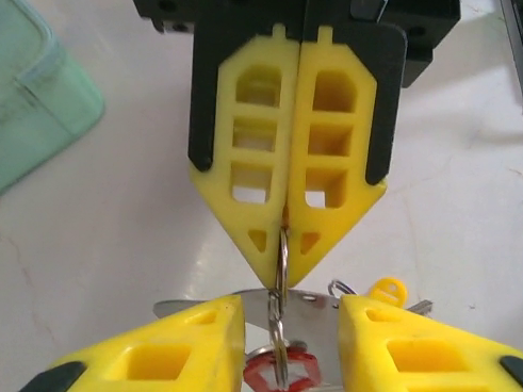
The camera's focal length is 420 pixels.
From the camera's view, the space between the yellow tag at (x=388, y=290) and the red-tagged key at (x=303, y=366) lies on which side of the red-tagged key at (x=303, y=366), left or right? right
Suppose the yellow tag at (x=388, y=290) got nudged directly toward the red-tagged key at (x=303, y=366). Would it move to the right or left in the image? left
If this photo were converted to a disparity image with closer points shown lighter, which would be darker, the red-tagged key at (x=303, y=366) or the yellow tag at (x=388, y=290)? the yellow tag
